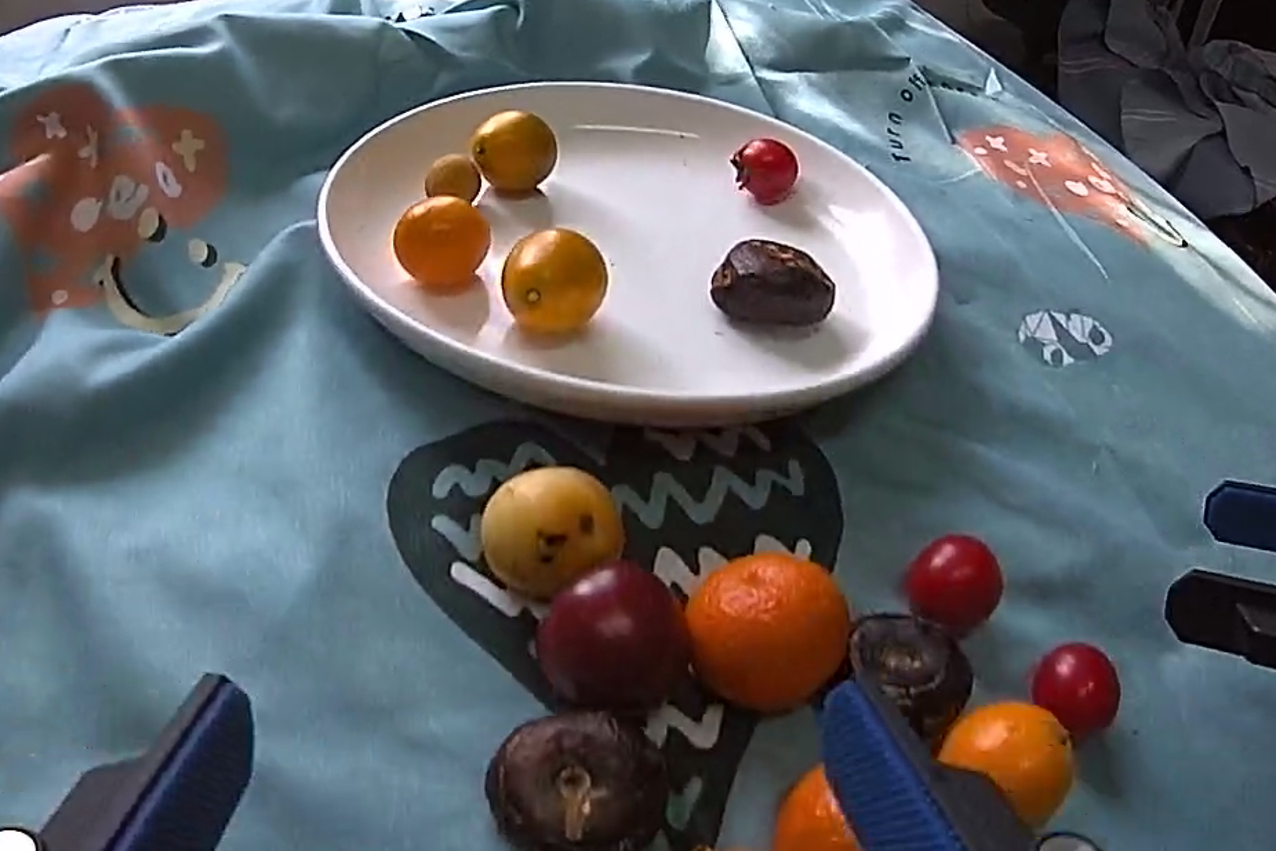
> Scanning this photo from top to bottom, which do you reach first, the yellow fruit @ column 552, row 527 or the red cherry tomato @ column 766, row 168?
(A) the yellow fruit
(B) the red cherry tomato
B
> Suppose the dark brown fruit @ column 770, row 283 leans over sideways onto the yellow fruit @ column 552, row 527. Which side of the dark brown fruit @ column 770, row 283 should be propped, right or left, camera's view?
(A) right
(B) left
B
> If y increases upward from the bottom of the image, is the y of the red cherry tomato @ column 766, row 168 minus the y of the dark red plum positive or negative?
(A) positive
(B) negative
A
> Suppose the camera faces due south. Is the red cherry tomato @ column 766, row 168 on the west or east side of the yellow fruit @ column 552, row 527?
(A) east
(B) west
B
